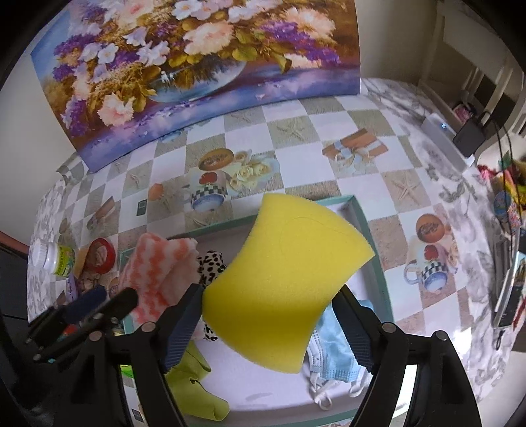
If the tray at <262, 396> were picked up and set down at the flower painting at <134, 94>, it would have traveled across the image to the left.
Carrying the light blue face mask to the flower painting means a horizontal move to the left in the frame.
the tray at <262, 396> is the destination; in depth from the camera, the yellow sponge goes farther
